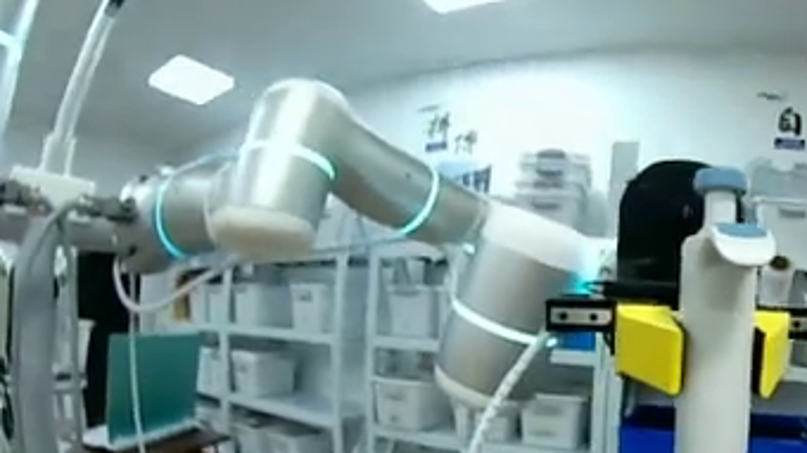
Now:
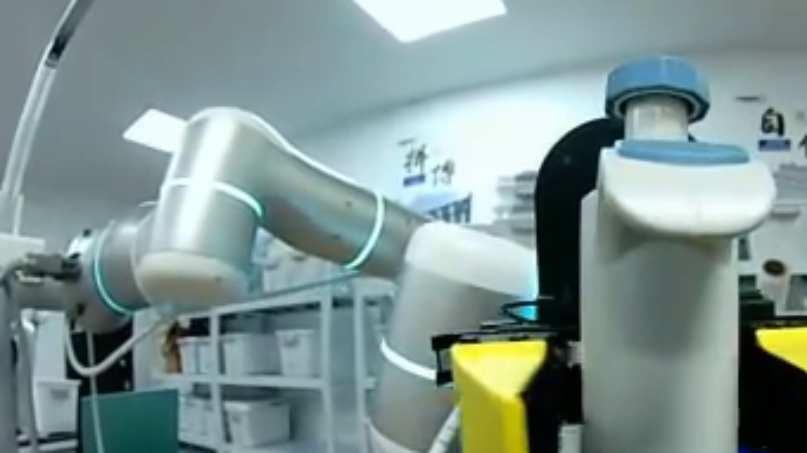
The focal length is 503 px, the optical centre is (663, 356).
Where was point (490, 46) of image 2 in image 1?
[522, 23]
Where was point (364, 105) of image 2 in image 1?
[392, 71]
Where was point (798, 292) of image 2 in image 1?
[800, 288]
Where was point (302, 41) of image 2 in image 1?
[337, 4]
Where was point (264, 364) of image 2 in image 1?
[276, 316]
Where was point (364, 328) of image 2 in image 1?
[378, 288]
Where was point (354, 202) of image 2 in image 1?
[413, 174]
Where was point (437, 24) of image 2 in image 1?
out of view
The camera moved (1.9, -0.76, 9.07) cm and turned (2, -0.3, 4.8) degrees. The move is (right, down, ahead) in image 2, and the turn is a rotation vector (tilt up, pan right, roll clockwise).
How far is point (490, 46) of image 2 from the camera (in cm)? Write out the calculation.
In image 1: (522, 23)
Lens distortion: too large to triangulate
Depth ≈ 210.5 cm
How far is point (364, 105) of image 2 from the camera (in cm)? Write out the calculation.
In image 1: (392, 71)
Lens distortion: too large to triangulate
Depth ≈ 243.6 cm
